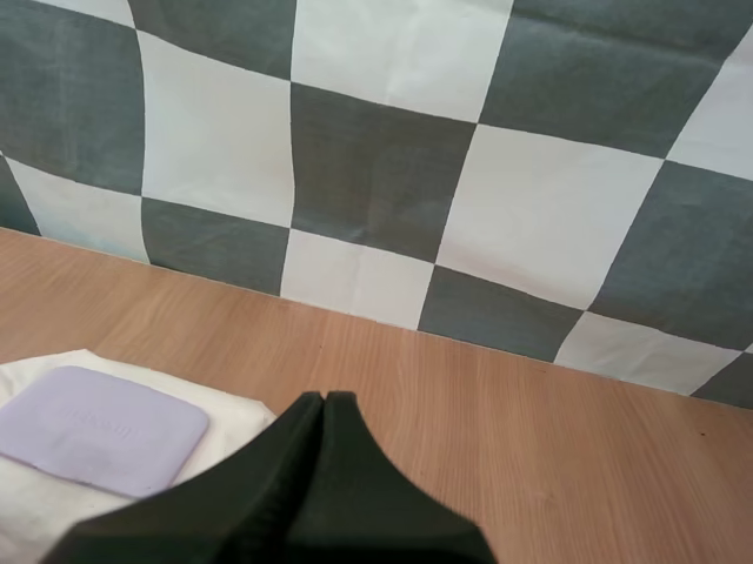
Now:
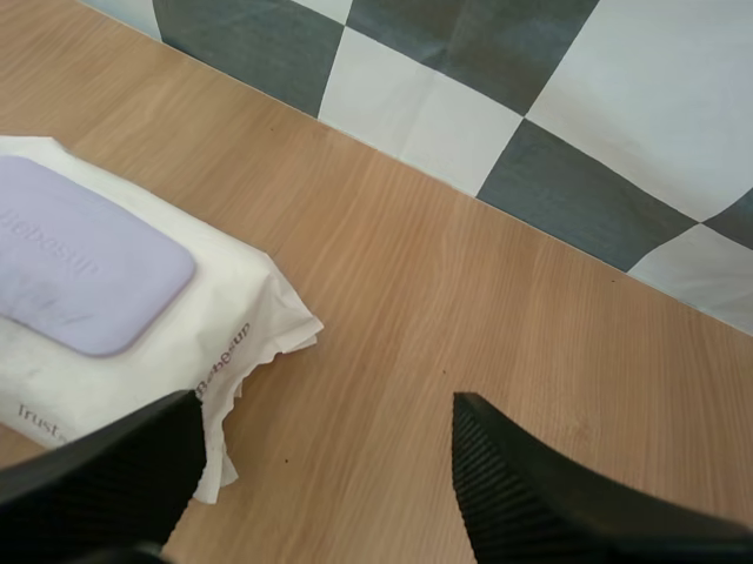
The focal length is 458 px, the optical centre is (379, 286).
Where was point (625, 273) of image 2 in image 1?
[551, 363]
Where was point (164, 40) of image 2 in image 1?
[152, 263]
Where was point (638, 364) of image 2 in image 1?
[582, 434]
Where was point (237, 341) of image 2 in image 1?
hidden
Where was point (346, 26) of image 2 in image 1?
[291, 228]
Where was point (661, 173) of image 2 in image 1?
[543, 282]
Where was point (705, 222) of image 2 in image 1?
[588, 309]
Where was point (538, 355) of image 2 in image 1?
[497, 444]
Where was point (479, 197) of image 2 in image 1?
[420, 329]
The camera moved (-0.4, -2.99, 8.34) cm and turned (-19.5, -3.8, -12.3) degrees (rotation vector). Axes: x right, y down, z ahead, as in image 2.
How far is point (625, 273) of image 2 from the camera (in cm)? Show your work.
Match in image 1: (551, 363)
Lens distortion: small
Corrected for the turn = (551, 363) rotated by (19.5, 3.8, 12.3) degrees = (580, 246)
Disparity in x = 580 - 625 = -45 px
Pixels from centre = 580 - 379 = 201 px
Depth = (focal length × move right - pixels from centre × move ahead) / disparity = (458 × (-0.4) - 201 × 8.34) / (-45) = (-183.2 - 1676.34) / (-45) = -1859.54 / (-45) = 41.3 cm
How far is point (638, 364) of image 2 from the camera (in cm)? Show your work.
Match in image 1: (582, 434)
Lens distortion: small
Corrected for the turn = (582, 434) rotated by (19.5, 3.8, 12.3) degrees = (586, 317)
Disparity in x = 586 - 638 = -52 px
Pixels from centre = 586 - 379 = 207 px
Depth = (focal length × move right - pixels from centre × move ahead) / disparity = (458 × (-0.4) - 207 × 8.34) / (-52) = (-183.2 - 1726.38) / (-52) = -1909.58 / (-52) = 36.7 cm
